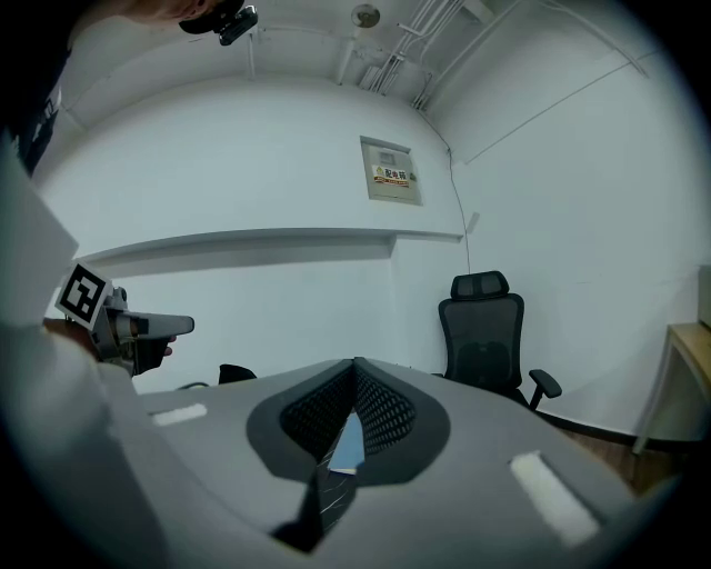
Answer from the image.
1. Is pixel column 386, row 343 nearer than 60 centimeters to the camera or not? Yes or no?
No.
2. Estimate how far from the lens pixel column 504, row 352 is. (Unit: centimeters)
About 73.5 centimeters.
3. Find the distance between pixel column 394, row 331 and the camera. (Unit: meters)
About 1.108 meters.
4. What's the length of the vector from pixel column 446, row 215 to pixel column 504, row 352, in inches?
About 40.7 inches.
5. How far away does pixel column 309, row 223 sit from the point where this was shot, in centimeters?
About 82.1 centimeters.
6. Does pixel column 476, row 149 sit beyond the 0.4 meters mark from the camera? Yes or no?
Yes.
